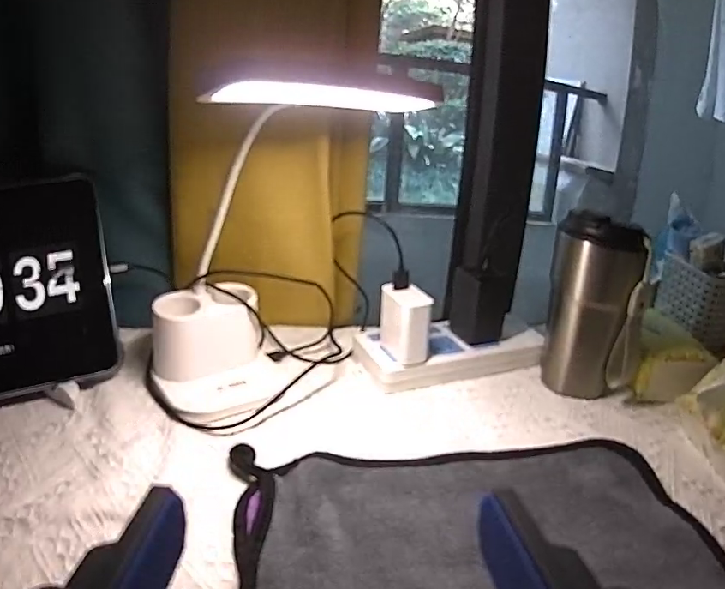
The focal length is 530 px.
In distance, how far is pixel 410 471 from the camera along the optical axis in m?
0.34

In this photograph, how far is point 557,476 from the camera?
13.64 inches

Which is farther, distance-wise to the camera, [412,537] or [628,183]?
[628,183]

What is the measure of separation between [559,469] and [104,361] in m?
0.38

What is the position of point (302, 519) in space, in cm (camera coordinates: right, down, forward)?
(-3.4, 13.0, 28.6)

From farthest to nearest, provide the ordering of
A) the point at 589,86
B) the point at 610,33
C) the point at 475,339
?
the point at 589,86, the point at 610,33, the point at 475,339

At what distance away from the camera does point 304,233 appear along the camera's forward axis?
453 millimetres

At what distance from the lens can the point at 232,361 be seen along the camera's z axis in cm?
43.0

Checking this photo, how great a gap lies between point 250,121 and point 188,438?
249 mm

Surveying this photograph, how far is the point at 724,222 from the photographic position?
2044 mm

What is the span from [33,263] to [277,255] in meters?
0.21

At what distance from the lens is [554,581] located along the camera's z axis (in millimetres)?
78

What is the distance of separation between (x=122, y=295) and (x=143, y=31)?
0.25 m

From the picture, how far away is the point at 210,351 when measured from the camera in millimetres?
414

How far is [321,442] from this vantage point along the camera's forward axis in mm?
376

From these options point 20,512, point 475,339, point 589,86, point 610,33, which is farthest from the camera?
point 589,86

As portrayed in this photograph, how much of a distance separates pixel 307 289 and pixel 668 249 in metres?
0.43

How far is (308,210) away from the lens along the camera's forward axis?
1.450 feet

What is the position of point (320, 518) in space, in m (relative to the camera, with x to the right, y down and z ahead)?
(-0.024, 0.130, 0.287)

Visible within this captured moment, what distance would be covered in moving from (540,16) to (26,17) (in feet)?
1.76

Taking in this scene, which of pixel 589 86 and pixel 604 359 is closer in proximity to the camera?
pixel 604 359

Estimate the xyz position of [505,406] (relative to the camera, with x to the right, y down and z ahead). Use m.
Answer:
(0.126, 0.096, 0.443)

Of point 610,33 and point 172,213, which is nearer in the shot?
point 172,213
